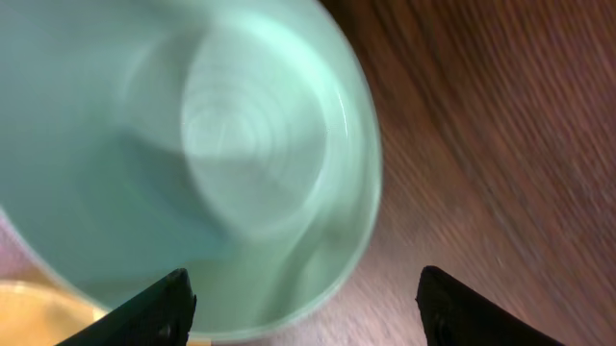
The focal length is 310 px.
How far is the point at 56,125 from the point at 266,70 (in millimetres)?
78

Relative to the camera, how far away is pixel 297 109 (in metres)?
0.121

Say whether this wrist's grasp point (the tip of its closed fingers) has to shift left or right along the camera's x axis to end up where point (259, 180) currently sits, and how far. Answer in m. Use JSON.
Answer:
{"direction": "left", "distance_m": 0.020}

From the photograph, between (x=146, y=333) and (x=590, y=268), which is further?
(x=590, y=268)

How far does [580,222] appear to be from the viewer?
5.01 inches

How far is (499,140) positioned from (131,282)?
15.0cm

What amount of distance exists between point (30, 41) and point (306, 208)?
11.1cm

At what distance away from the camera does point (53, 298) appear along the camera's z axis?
0.167 m

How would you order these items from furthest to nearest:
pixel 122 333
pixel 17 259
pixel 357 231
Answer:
pixel 17 259 → pixel 357 231 → pixel 122 333

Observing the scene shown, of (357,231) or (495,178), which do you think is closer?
(357,231)

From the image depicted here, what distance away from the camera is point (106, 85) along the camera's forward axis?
0.123 metres

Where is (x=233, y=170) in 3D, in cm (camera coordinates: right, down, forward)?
(-3.3, -0.1, 13.6)

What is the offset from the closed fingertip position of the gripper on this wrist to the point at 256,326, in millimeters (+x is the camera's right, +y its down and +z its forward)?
(-16, 17, 7)

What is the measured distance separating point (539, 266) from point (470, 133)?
0.070 m

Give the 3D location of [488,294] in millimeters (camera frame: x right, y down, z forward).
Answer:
(83, 55, 142)

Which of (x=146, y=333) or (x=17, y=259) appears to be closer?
(x=146, y=333)

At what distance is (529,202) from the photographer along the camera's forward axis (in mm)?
127

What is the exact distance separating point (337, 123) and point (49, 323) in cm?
19.0

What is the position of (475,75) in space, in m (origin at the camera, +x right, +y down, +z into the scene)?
(0.062, -0.036, 0.114)

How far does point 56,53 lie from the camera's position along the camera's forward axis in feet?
0.345

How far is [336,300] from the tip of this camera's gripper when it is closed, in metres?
0.066

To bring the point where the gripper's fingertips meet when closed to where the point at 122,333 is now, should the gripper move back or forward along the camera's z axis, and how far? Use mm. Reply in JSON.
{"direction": "back", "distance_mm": 34}

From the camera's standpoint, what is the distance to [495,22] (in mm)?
108

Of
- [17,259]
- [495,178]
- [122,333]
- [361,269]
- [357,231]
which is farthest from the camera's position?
[17,259]

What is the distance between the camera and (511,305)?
0.143 m

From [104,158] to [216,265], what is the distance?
2.53 inches

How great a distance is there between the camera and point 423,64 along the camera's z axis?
11.5 centimetres
